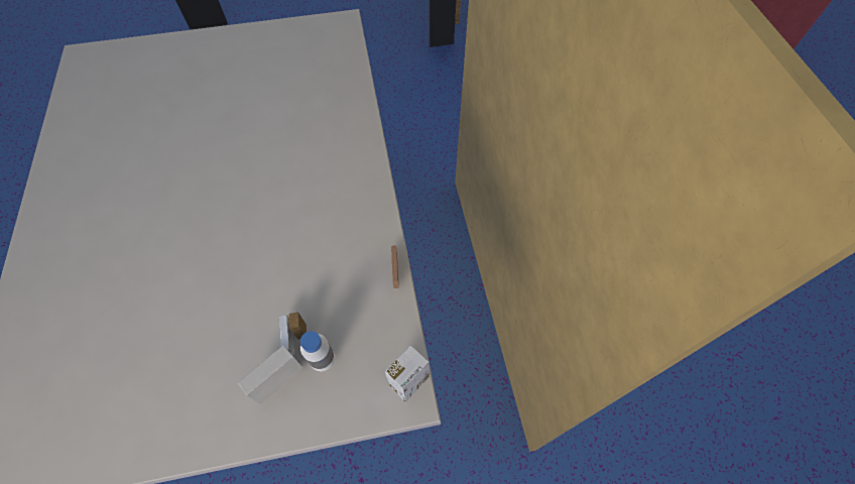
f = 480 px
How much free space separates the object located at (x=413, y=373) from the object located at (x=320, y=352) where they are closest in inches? Roughly 4.0 inches.
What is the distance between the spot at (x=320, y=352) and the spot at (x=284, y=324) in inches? Roughly 4.0 inches.
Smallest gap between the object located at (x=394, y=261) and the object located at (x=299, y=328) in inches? Roughly 6.5 inches.
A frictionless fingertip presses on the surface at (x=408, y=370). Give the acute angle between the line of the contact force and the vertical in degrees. Roughly 0 deg.
